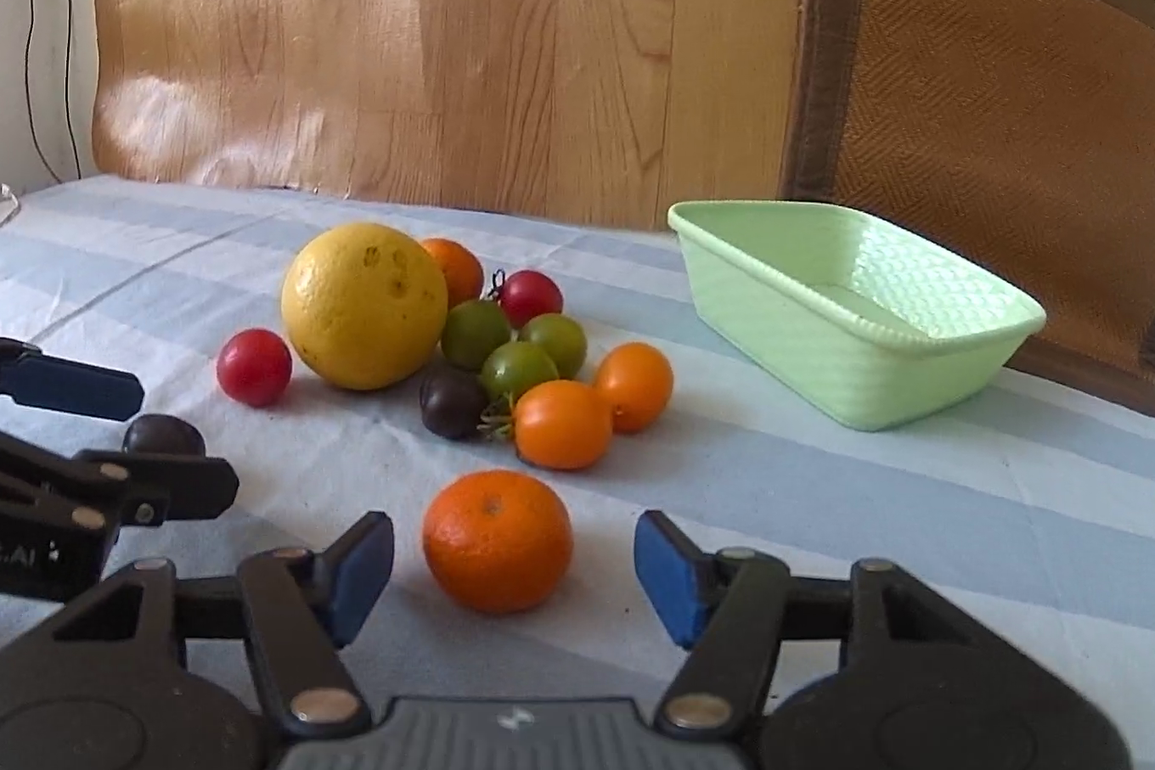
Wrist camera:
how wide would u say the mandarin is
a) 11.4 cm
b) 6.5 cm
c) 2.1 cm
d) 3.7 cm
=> d
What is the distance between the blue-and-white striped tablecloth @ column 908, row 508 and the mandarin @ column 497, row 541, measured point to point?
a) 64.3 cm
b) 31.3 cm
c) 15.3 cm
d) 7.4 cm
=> c
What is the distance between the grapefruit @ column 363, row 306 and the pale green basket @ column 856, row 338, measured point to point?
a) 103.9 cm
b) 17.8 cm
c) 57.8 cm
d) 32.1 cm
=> b
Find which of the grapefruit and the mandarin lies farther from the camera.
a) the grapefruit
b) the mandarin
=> a
